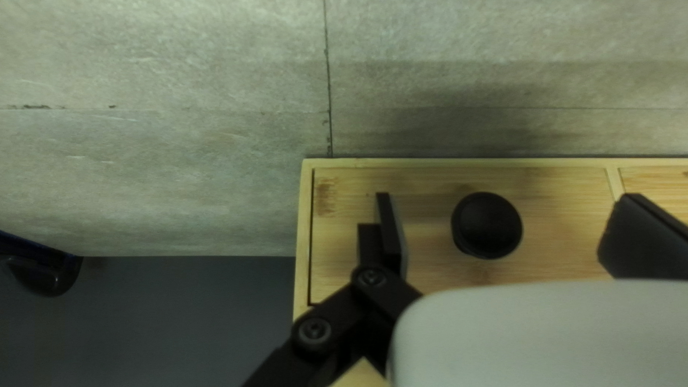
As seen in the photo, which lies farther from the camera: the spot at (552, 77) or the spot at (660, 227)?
Probably the spot at (552, 77).
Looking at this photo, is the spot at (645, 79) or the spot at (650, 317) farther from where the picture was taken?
Looks like the spot at (645, 79).
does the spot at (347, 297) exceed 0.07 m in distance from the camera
yes
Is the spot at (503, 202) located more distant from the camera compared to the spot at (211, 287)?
no
